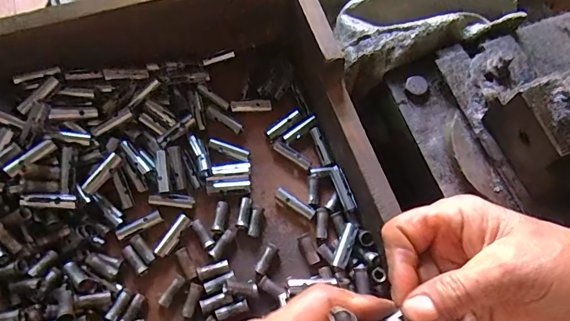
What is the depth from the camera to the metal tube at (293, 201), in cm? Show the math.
Opposite edges: (276, 191), (314, 216)
True size across the view ≈ 3.9 cm
Apparent size = √((314 − 276)² + (216 − 191)²) = 45 px
Focal length ≈ 410 px
Depth = focal length × true size / apparent size = 410 × 3.9 / 45 = 35.5 cm
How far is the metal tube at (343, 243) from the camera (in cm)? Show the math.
Opposite edges: (351, 223), (337, 268)
True size across the view ≈ 3.8 cm
Apparent size = √((351 − 337)² + (268 − 223)²) = 47 px
Depth = focal length × true size / apparent size = 410 × 3.8 / 47 = 33.1 cm
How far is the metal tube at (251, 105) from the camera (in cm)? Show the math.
Opposite edges: (230, 106), (271, 105)
True size across the view ≈ 3.8 cm
Apparent size = √((271 − 230)² + (106 − 105)²) = 41 px
Depth = focal length × true size / apparent size = 410 × 3.8 / 41 = 38.0 cm
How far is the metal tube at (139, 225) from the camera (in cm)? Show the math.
Opposite edges: (115, 235), (160, 215)
True size across the view ≈ 4.0 cm
Apparent size = √((160 − 115)² + (235 − 215)²) = 49 px
Depth = focal length × true size / apparent size = 410 × 4.0 / 49 = 33.5 cm
